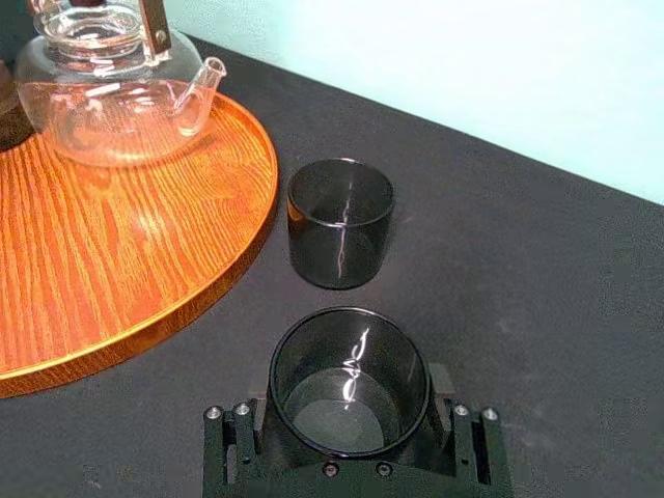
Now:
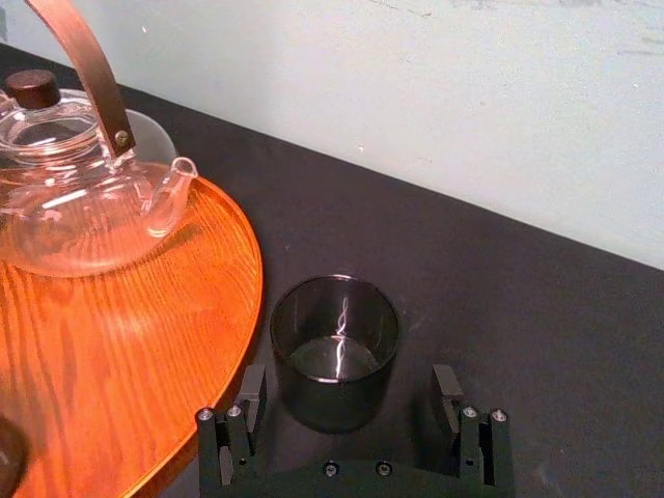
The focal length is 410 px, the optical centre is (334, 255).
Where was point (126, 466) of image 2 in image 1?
[163, 300]
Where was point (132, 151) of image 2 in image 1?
[168, 53]
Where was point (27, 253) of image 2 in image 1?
[70, 140]
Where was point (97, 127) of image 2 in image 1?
[139, 26]
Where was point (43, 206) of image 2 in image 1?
[86, 95]
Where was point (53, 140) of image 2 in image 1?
[99, 37]
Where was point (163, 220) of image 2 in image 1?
[192, 119]
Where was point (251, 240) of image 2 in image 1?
[267, 144]
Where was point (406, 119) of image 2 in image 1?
[410, 51]
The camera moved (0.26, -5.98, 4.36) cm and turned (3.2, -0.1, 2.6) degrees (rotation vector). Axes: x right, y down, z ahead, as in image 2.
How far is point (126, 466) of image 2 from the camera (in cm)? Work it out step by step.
Match in image 1: (163, 300)
Lens distortion: small
Corrected for the turn = (163, 300) rotated by (-3.2, 0.1, -2.6) degrees = (165, 331)
Parallax in y = 331 - 466 = -135 px
Pixels from centre = 331 - 255 = 76 px
Depth = (focal length * move down - pixels from centre * move ahead) / parallax = (410 * (-5.98) - 76 * 4.36) / (-135) = (-2451.8 - 331.36) / (-135) = -2783.16 / (-135) = 20.6 cm
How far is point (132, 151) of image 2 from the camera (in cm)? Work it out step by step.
Match in image 1: (168, 53)
Lens distortion: small
Corrected for the turn = (168, 53) rotated by (-3.2, 0.1, -2.6) degrees = (165, 88)
Parallax in y = 88 - 151 = -63 px
Pixels from centre = 88 - 255 = -167 px
Depth = (focal length * move down - pixels from centre * move ahead) / parallax = (410 * (-5.98) - (-167) * 4.36) / (-63) = (-2451.8 - (-728.12)) / (-63) = -1723.68 / (-63) = 27.4 cm
